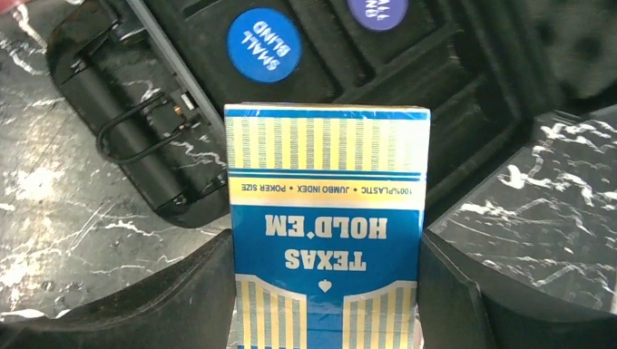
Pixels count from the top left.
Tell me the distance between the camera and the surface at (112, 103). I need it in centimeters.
23.4 cm.
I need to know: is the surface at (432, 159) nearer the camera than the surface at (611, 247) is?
Yes.
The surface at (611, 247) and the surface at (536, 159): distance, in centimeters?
15.7 cm.
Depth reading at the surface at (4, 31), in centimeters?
23.5 cm.
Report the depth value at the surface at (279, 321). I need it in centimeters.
13.8 cm.
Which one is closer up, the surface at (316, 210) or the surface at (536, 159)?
The surface at (316, 210).
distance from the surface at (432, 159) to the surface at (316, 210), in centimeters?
21.1 cm.
